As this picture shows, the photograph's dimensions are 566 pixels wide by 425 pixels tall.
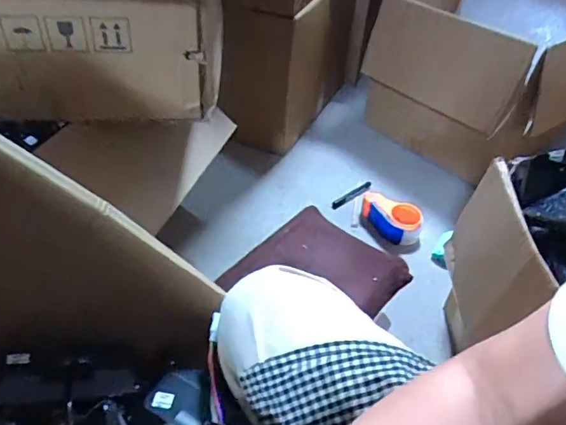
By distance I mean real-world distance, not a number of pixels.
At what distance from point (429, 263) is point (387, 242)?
0.429 feet

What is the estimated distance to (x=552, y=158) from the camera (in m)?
0.773

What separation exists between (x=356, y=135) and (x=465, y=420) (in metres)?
1.422

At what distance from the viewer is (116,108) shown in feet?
2.596

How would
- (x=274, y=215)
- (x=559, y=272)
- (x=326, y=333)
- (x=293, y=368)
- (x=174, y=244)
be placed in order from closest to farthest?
1. (x=293, y=368)
2. (x=326, y=333)
3. (x=559, y=272)
4. (x=174, y=244)
5. (x=274, y=215)

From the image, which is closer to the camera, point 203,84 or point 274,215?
point 203,84

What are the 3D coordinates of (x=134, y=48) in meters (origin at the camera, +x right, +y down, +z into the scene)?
(-0.217, -0.240, 0.716)

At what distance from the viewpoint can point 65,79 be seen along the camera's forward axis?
2.409 feet

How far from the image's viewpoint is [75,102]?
775 millimetres

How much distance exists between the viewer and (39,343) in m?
0.581

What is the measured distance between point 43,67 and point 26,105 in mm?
94

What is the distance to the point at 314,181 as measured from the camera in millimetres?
1450

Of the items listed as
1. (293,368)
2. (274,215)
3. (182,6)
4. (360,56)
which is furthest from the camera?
(360,56)

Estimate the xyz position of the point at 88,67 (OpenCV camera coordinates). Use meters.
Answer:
(-0.282, -0.210, 0.713)

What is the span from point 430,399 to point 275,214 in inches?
39.86

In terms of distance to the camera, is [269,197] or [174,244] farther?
[269,197]

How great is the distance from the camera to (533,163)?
782mm

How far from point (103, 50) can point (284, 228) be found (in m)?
0.425

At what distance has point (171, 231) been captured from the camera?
1153 millimetres

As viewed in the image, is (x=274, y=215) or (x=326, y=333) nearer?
(x=326, y=333)

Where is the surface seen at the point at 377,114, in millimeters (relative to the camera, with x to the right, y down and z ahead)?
(306, -314, 1561)

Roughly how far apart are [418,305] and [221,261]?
0.472 meters

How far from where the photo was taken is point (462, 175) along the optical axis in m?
1.492
